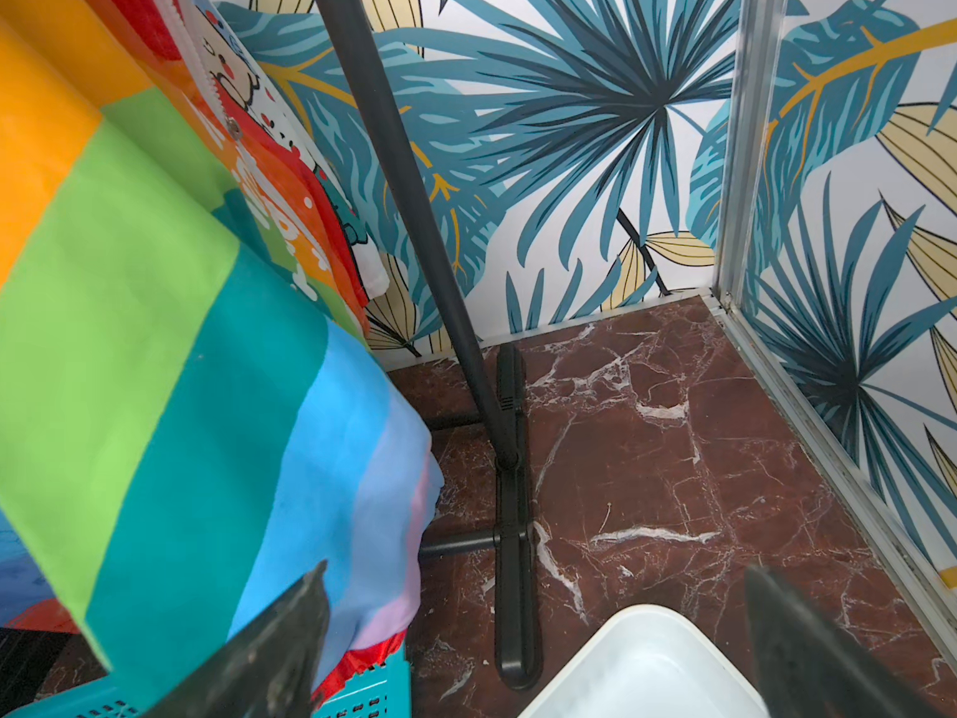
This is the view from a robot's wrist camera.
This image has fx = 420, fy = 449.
1. is the white tray at pixel (x=632, y=683) more right than the gripper fingers
(Y/N)
Y
2. wrist view, fingers at the white tray at pixel (x=632, y=683), up or down?
Down
3. With 6.8 cm more along my pointing direction, would I still be short of the white tray at pixel (x=632, y=683)? (Y/N)
Y
